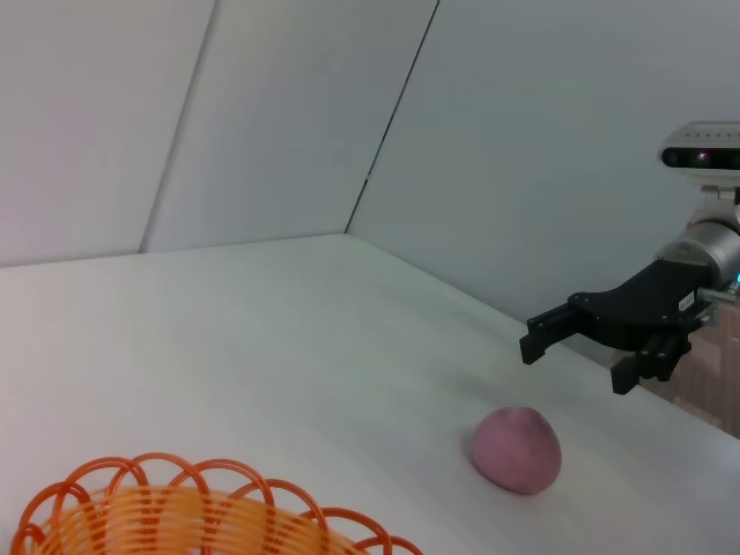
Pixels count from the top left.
**Question:** Give me the range from the camera to the surface at [542, 394]. Answer in a sentence.
**Answer:** The surface at [542, 394] sits 67.4 cm from the camera.

**Question:** Estimate, in the real 3D scene, the distance from the surface at [139, 207] to the surface at [197, 118]. Answer in a sentence.
**Answer:** The straight-line distance between the surface at [139, 207] and the surface at [197, 118] is 8.9 cm.

**Question:** Estimate the depth separation of the surface at [705, 444] relative to the surface at [118, 405]. Answer in a sentence.
**Answer:** Behind the surface at [118, 405], at a greater camera distance, sits the surface at [705, 444], by 30.9 cm.

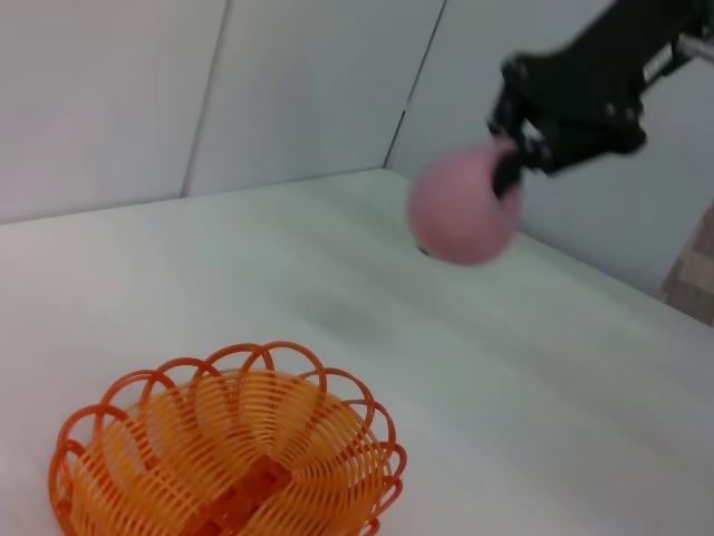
**Question:** Give me the range from the camera to the surface at [354, 98]. Answer in a sentence.
**Answer:** The surface at [354, 98] sits 76.1 cm from the camera.

**Question:** Estimate, in the real 3D scene, the distance from the surface at [354, 98] to the surface at [268, 154]. Answer in a sentence.
**Answer:** The straight-line distance between the surface at [354, 98] and the surface at [268, 154] is 14.5 cm.

**Question:** Estimate the depth separation of the surface at [268, 154] relative to the surface at [144, 475]. Answer in a sentence.
**Answer:** Behind the surface at [144, 475], at a greater camera distance, sits the surface at [268, 154], by 38.2 cm.

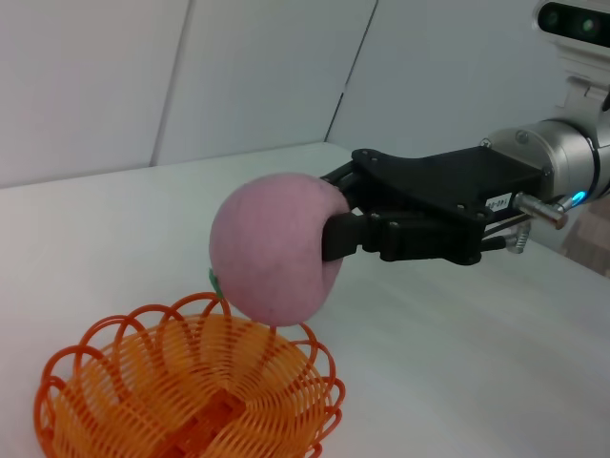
**Question:** Give me the range from the camera to the surface at [57, 226]. Answer in a sentence.
**Answer:** The surface at [57, 226] sits 43.6 cm from the camera.

**Question:** Estimate, in the real 3D scene, the distance from the surface at [414, 92] to the surface at [69, 197]. Answer in a sentence.
**Answer:** The straight-line distance between the surface at [414, 92] and the surface at [69, 197] is 54.5 cm.

**Question:** Estimate the depth separation of the surface at [570, 302] relative to the surface at [314, 411]. Answer in a sentence.
**Answer:** Behind the surface at [314, 411], at a greater camera distance, sits the surface at [570, 302], by 33.2 cm.

